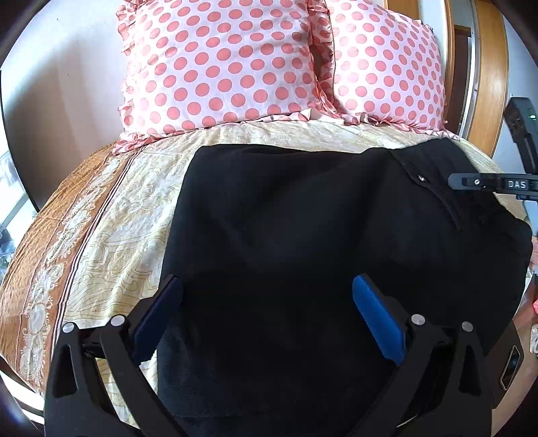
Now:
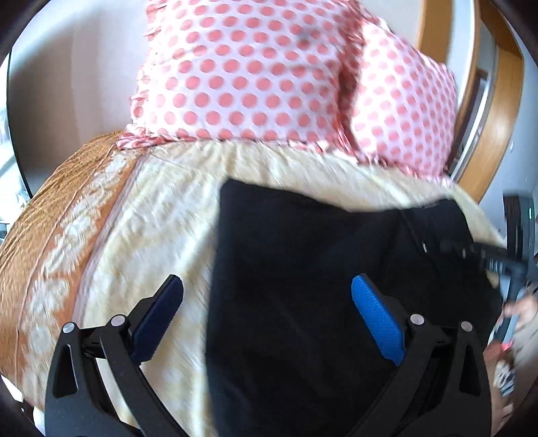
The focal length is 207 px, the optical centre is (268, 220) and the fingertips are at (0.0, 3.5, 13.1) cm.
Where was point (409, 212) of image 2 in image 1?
[400, 152]
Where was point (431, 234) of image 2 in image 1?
[433, 170]
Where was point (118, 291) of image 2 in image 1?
[101, 260]
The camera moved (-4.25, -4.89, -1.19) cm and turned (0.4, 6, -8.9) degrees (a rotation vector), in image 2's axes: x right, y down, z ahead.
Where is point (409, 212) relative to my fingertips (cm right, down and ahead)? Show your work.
Match in image 1: (400, 152)
Lens distortion: too large to triangulate
Depth: about 23.7 cm
Right of the camera: about 19.5 cm
Down from the camera: about -1.1 cm
Offset = (right, down, depth) - fingertips = (19.5, -1.1, 23.7) - (0.0, 3.5, 13.1) = (19.5, -4.6, 10.6) cm
Between the fingers? no
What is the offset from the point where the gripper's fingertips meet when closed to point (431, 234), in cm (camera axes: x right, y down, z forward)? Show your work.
Match in image 1: (433, 170)
Lens distortion: too large to triangulate
Depth: about 21.2 cm
Right of the camera: about 21.7 cm
Down from the camera: about 1.9 cm
Offset = (right, down, depth) - fingertips = (21.7, 1.9, 21.2) - (0.0, 3.5, 13.1) = (21.7, -1.6, 8.1) cm
Between the fingers? no
